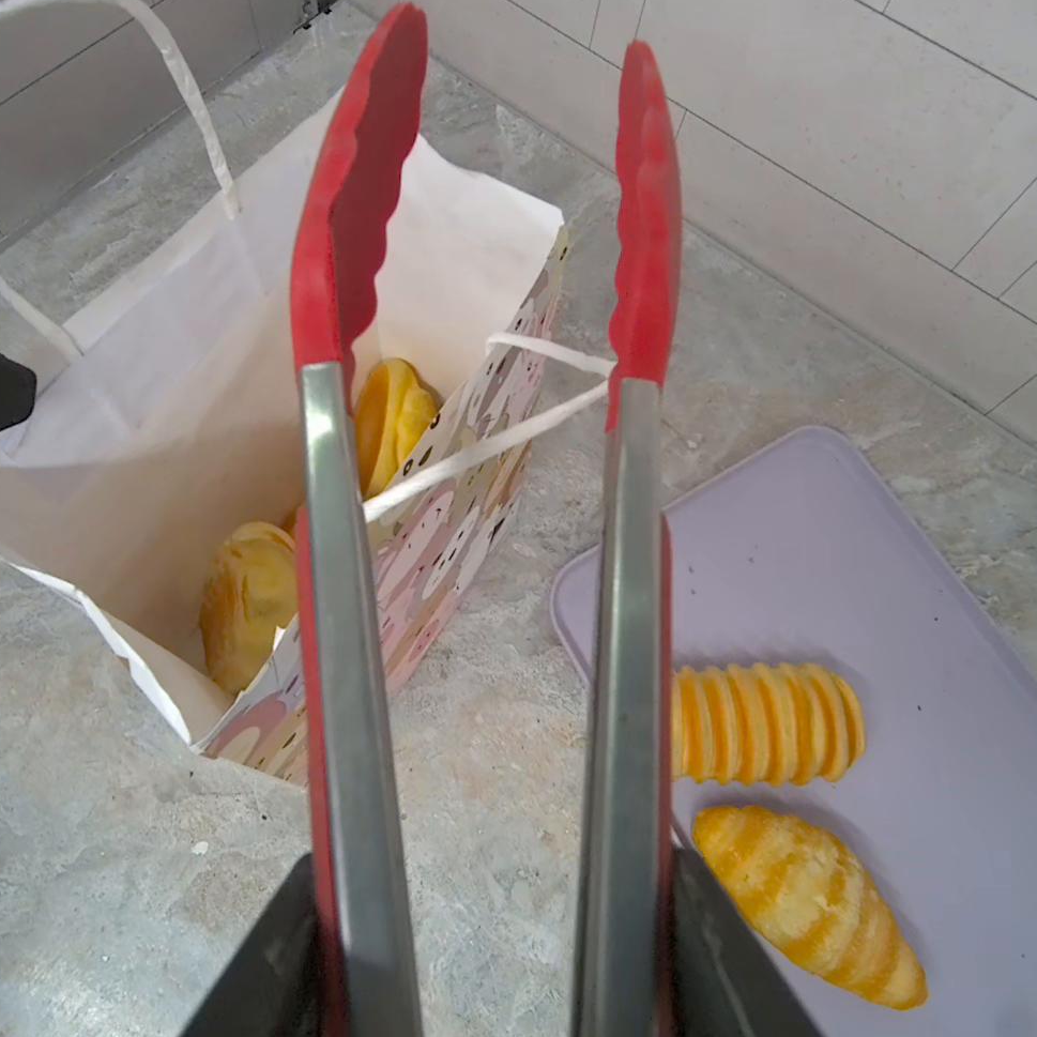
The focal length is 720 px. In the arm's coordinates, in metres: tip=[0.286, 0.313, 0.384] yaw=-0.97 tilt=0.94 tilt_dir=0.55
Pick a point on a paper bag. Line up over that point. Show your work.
Paper bag: at (161, 379)
Going straight down, the gripper lands at: (446, 886)
Gap right in the picture ≈ -0.120 m
Gap up in the picture ≈ 0.170 m
Picture right, in the arm's axes = (cos(yaw), sin(yaw)) = (cos(-0.97), sin(-0.97)) = (0.565, -0.825)
Picture up, in the arm's axes = (-sin(yaw), cos(yaw)) = (0.825, 0.565)
Move = gap right × picture right + gap up × picture up = -0.120 × (0.565, -0.825) + 0.170 × (0.825, 0.565) = (0.072, 0.195) m
New position = tip + move = (0.286, 0.313) + (0.072, 0.195) = (0.358, 0.508) m
Length of the move = √(0.072² + 0.195²) = 0.208 m
Lined up before the move (within 0.02 m)? 0.208 ≥ 0.02, so no
